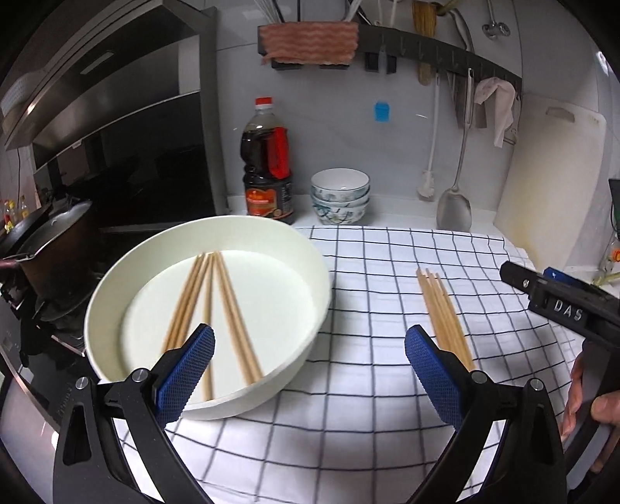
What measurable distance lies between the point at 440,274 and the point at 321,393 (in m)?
0.273

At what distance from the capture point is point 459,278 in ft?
1.121

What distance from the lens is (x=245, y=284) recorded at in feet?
0.994

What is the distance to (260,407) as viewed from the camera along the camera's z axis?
0.190 m

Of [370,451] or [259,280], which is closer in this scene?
[370,451]

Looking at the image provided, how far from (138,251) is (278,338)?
0.780ft

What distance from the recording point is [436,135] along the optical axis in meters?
0.419

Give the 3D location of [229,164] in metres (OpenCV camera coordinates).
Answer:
(-0.186, -0.219, 0.498)

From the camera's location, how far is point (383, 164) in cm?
48.0

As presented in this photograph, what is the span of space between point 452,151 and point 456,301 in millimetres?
355

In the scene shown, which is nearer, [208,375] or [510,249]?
[208,375]

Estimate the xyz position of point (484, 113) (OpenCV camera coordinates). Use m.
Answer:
(0.387, -0.324, 0.345)

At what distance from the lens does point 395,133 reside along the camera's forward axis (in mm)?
435

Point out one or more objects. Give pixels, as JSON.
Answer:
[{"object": "white bowl", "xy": [318, 310]}]

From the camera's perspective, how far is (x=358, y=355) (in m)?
0.243

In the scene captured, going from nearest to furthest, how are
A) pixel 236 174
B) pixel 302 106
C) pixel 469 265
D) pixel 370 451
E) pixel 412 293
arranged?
pixel 370 451 → pixel 412 293 → pixel 469 265 → pixel 302 106 → pixel 236 174

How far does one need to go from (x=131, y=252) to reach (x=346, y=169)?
42.7 centimetres

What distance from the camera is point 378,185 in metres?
0.510
